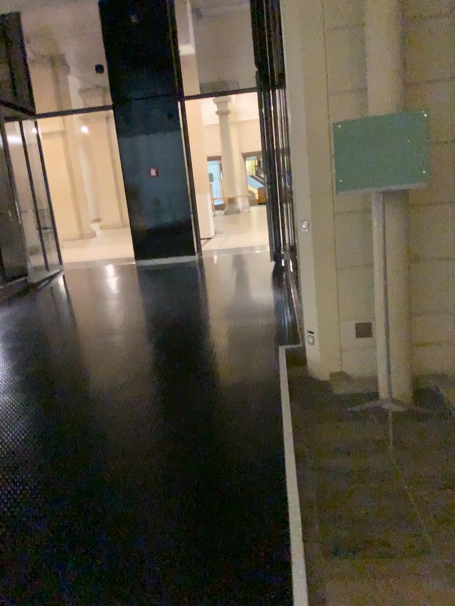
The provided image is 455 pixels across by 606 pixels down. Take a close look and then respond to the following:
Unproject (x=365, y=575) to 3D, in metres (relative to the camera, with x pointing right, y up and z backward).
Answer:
(0.53, -1.07, -1.96)

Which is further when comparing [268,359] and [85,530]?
[268,359]

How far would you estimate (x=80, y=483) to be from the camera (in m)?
2.67

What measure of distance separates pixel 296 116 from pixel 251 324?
197 centimetres

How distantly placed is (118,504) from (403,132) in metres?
2.43

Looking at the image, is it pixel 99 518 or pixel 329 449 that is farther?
pixel 329 449

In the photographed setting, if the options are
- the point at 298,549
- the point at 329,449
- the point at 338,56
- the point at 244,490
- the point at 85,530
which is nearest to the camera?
the point at 298,549

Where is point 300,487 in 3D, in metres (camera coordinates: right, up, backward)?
(0.36, -0.94, -2.53)

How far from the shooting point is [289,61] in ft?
11.3

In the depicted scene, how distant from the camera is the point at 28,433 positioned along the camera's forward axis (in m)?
3.29

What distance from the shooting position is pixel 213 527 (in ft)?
7.33

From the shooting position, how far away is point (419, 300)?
3.72m

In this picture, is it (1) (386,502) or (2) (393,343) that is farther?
(2) (393,343)

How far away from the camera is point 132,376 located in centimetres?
395

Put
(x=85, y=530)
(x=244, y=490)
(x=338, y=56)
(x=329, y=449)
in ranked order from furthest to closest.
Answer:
(x=338, y=56), (x=329, y=449), (x=244, y=490), (x=85, y=530)

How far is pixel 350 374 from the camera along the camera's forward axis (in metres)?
3.85

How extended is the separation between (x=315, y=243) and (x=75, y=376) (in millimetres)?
2154

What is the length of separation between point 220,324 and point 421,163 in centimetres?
257

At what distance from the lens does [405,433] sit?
298cm

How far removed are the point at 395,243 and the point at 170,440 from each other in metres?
1.83

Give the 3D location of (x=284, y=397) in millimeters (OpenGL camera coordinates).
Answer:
(340, -588, -3066)

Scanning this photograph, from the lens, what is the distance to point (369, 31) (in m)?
2.89

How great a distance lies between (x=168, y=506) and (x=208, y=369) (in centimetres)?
159
